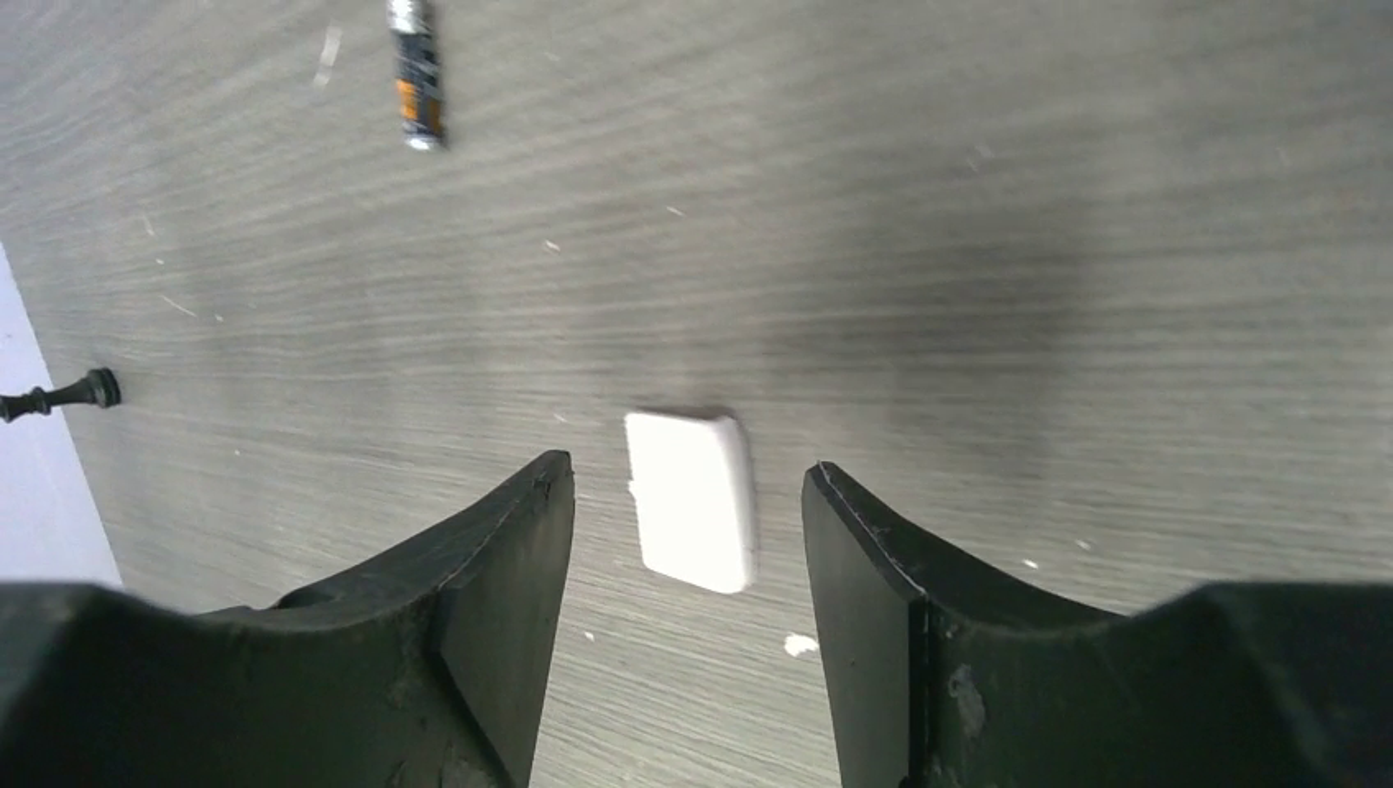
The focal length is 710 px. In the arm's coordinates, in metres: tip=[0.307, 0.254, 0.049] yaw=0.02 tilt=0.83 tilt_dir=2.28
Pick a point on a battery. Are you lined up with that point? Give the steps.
Battery: at (418, 77)
Where the gripper would land, going straight down: (774, 430)
Error right in the picture: about -0.115 m
Error up in the picture: about 0.091 m
Picture right, in the arm's axes = (cos(yaw), sin(yaw)) = (cos(0.02), sin(0.02)) = (1.000, 0.020)
Picture up, in the arm's axes = (-sin(yaw), cos(yaw)) = (-0.020, 1.000)
Move = error right * picture right + error up * picture up = -0.115 * (1.000, 0.020) + 0.091 * (-0.020, 1.000) = (-0.117, 0.089) m
Goal = tip + move = (0.307, 0.254) + (-0.117, 0.089) = (0.190, 0.343) m
Distance to move = sqrt((-0.117)^2 + 0.089^2) = 0.147 m
Lined up (within 0.02 m)? 0.147 >= 0.02, so no
